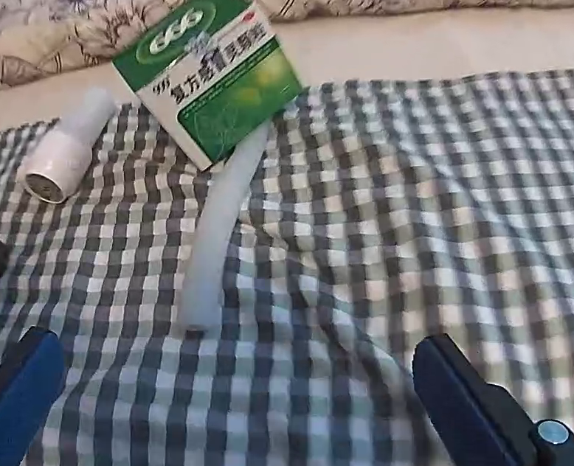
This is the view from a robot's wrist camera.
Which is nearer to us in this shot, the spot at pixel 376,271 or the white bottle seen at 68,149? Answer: The spot at pixel 376,271
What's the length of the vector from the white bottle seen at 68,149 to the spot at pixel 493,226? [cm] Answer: Around 27.9 centimetres
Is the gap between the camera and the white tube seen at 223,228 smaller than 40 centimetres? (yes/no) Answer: Yes
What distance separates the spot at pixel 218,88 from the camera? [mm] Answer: Around 262 millimetres
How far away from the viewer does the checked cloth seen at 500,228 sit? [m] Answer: Around 0.232 metres
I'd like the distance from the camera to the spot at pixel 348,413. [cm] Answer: Around 19.3 centimetres
